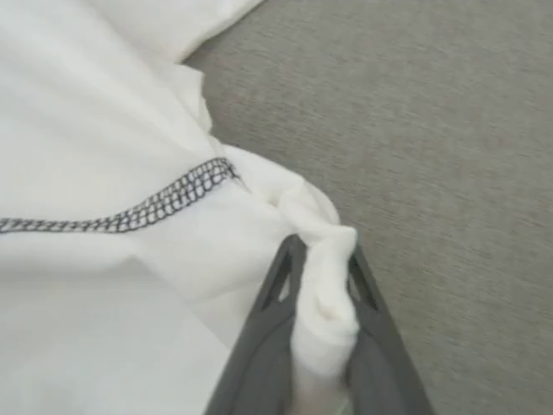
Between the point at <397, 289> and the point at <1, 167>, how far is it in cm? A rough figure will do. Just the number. 16
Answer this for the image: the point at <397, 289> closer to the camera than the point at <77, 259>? No.
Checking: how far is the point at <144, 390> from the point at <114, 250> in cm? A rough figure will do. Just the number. 5
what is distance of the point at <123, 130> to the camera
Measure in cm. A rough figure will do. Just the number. 15
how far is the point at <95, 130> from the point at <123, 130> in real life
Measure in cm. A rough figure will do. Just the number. 1
